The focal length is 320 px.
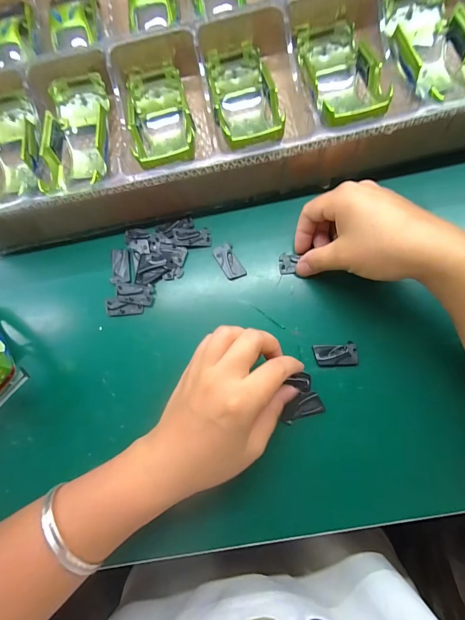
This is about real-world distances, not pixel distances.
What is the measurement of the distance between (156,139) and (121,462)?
0.285 metres

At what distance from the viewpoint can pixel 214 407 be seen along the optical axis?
0.635 feet

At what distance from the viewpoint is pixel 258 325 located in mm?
273

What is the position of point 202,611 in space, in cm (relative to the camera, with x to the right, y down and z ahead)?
(-2.4, 24.2, 25.5)

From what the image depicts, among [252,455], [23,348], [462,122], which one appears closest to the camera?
[252,455]

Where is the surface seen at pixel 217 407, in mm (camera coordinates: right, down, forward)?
(-9, 59, 193)

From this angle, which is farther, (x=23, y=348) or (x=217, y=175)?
(x=23, y=348)

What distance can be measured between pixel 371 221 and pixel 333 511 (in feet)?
0.755

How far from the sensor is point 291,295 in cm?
27.6

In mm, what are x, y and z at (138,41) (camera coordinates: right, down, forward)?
(-86, -246, 292)

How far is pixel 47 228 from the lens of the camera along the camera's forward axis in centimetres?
28.4

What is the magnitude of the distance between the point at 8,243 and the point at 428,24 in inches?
17.06

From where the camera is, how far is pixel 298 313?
27.3 centimetres

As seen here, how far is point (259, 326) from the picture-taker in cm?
27.2

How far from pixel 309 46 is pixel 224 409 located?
0.347 m

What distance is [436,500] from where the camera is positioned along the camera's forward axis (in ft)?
0.799

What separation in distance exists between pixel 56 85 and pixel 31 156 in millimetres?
79

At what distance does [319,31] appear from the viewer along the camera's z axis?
30.4 cm

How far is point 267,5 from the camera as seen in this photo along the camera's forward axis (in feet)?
0.912

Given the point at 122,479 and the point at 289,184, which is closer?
the point at 122,479

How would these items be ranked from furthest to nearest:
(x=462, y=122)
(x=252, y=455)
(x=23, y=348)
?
(x=23, y=348), (x=462, y=122), (x=252, y=455)

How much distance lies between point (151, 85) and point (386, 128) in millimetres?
233

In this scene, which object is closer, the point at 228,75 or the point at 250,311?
the point at 250,311
